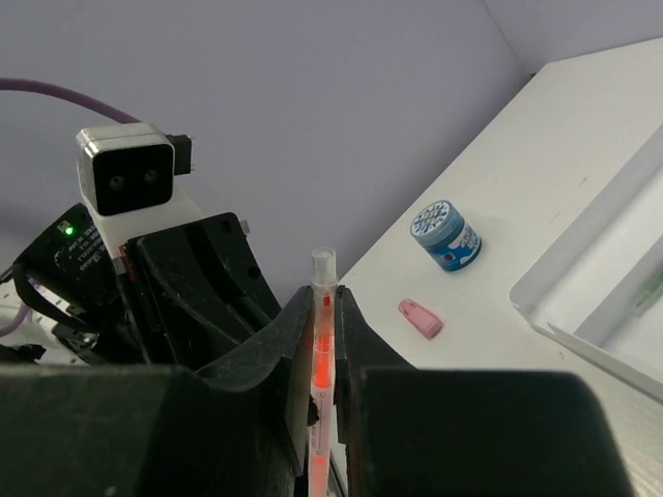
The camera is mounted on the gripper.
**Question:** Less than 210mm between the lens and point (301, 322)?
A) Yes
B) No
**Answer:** A)

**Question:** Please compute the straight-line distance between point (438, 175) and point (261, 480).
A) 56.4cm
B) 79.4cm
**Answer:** B)

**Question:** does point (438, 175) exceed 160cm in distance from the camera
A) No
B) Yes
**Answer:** A)

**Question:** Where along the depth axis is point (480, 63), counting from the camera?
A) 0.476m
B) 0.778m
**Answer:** B)

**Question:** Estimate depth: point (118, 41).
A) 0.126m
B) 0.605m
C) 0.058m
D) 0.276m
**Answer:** B)

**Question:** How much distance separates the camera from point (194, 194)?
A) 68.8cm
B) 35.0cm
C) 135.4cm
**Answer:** A)

